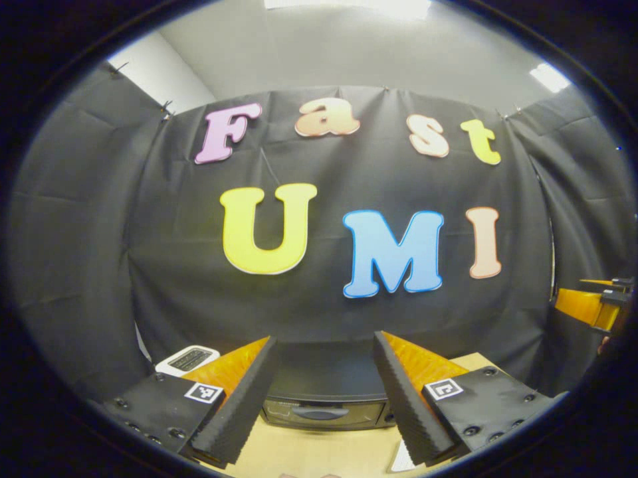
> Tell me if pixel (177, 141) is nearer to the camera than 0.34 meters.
no
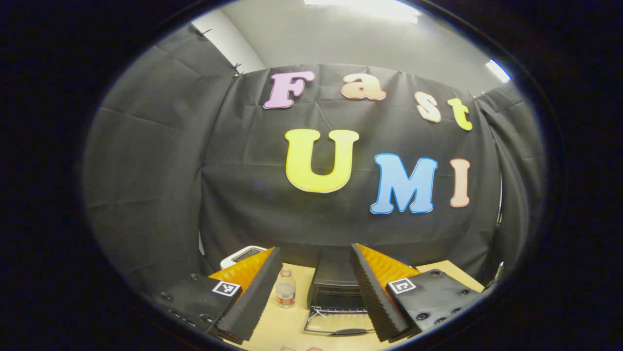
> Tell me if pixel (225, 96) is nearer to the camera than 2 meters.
yes
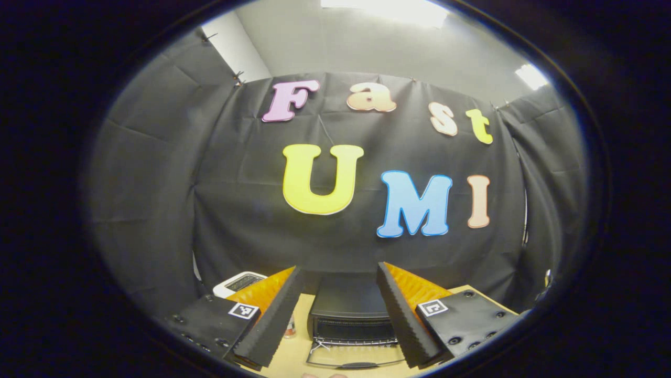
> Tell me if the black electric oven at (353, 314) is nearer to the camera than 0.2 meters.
no
